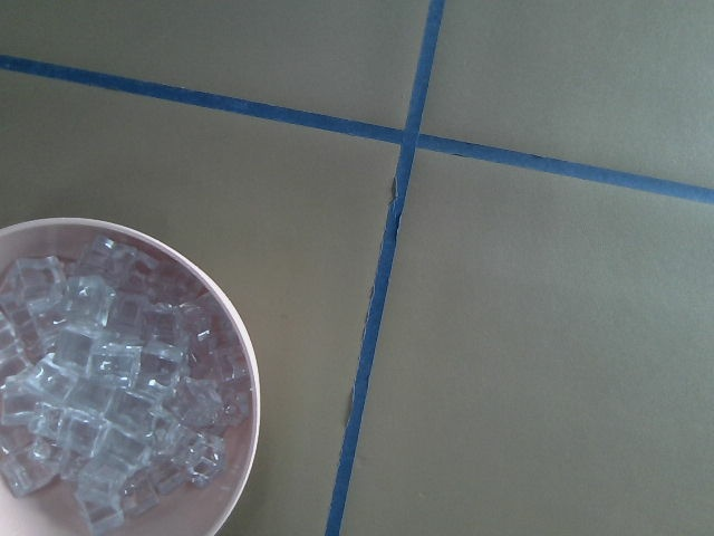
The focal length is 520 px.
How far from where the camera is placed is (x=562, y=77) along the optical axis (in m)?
0.36

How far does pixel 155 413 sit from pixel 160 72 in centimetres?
23.3

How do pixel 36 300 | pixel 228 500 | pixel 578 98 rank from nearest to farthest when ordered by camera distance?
pixel 228 500 → pixel 36 300 → pixel 578 98

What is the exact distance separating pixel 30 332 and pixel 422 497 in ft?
0.92

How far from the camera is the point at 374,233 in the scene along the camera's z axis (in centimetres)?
36.4

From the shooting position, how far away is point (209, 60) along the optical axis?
363 millimetres

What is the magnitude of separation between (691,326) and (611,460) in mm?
110

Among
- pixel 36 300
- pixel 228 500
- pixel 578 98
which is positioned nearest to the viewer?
pixel 228 500

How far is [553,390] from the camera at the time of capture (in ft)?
1.20

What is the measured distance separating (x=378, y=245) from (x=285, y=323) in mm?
86

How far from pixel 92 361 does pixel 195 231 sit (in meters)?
0.11

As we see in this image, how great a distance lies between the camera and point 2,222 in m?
0.37

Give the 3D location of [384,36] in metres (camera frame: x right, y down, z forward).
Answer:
(0.018, -0.161, 0.361)

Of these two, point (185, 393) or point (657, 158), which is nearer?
point (185, 393)

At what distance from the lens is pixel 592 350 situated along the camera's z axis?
0.36m

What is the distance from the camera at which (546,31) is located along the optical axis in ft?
1.18

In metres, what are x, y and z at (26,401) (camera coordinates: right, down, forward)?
(-0.196, 0.080, 0.304)

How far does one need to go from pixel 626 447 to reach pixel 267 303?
27.4 centimetres

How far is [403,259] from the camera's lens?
36.4 cm

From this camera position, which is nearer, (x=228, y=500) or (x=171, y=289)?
(x=228, y=500)

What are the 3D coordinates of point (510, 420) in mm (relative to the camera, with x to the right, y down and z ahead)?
(107, 109, 365)

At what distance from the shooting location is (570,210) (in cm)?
36.1
